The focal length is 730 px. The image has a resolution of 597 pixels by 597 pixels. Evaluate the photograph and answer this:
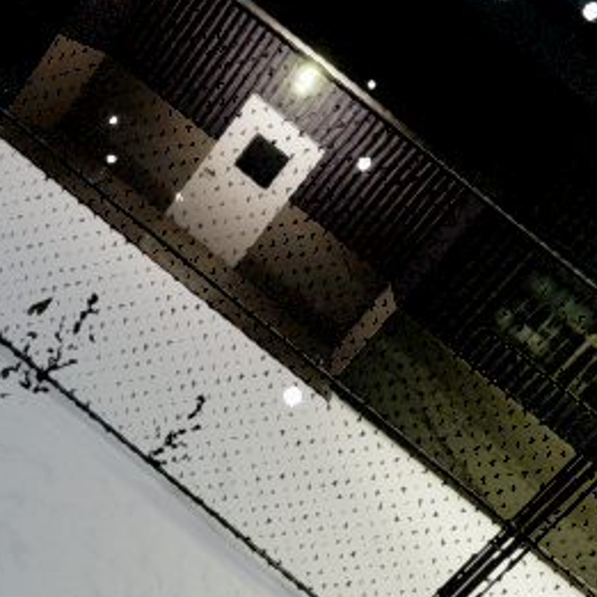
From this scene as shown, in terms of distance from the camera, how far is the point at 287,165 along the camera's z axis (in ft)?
39.2

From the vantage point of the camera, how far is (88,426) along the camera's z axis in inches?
210

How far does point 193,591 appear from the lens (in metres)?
4.65

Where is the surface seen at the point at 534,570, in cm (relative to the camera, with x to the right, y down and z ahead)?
(311, 366, 1014)

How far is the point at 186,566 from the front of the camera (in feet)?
15.8

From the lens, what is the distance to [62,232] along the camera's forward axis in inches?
329

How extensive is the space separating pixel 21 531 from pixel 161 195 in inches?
345

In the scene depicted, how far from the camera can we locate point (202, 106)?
1186cm

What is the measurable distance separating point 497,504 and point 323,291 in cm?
420

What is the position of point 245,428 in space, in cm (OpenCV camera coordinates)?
(-57, 131, 734)

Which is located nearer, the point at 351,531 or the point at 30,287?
the point at 30,287

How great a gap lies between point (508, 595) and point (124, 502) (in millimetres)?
5570

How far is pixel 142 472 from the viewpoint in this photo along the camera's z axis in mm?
5364

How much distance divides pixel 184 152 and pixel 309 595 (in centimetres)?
826

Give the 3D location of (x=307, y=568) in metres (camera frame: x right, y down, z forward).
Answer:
(0.04, 2.18, 5.92)

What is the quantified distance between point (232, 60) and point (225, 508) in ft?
26.5

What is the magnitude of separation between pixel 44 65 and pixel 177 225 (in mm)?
3326

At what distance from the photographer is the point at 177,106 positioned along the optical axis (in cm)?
1188

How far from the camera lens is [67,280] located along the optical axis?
287 inches
